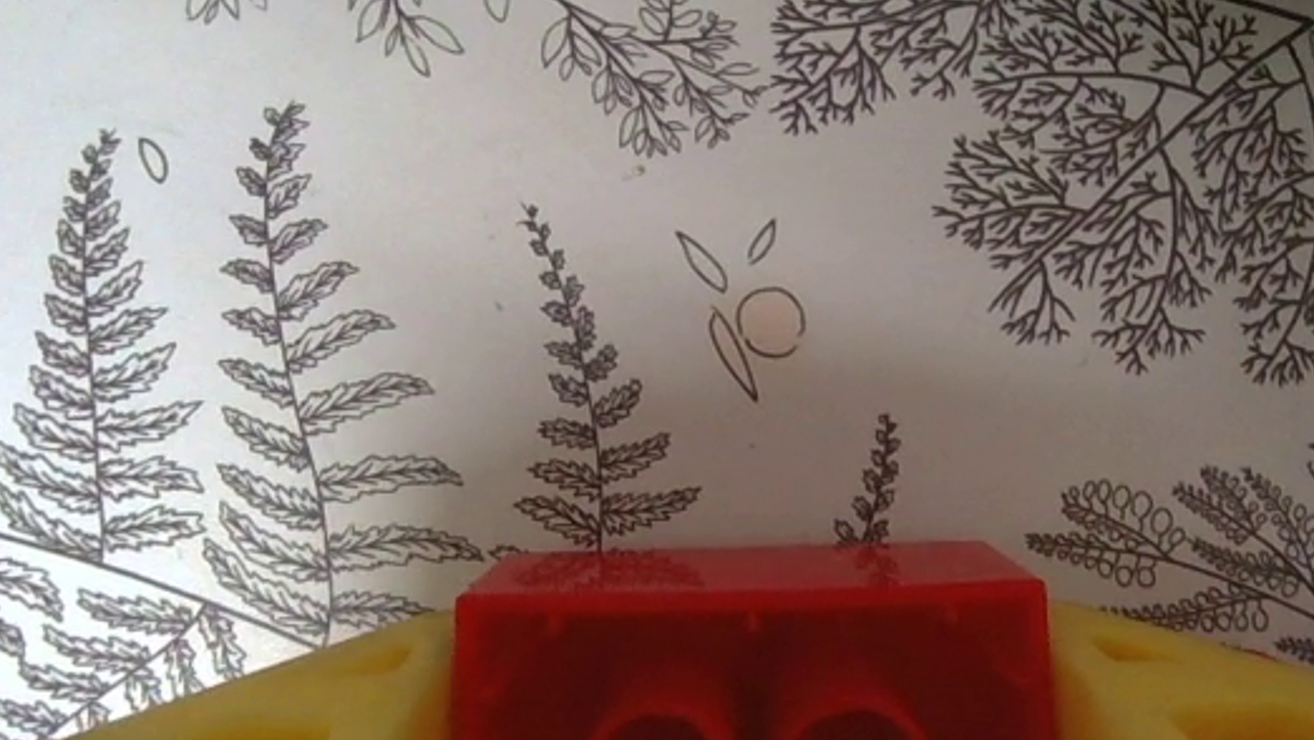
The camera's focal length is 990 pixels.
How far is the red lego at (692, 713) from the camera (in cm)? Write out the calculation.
Actual size ~ 4.8 cm
Edge pixels: (454, 713), (1053, 713)
Apparent size = 1053 - 454 = 599 px
Depth = focal length * actual size / apparent size = 990 * 4.8 / 599 = 7.9 cm
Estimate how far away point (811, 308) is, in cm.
10.4
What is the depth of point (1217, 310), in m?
0.104
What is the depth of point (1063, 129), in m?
0.106
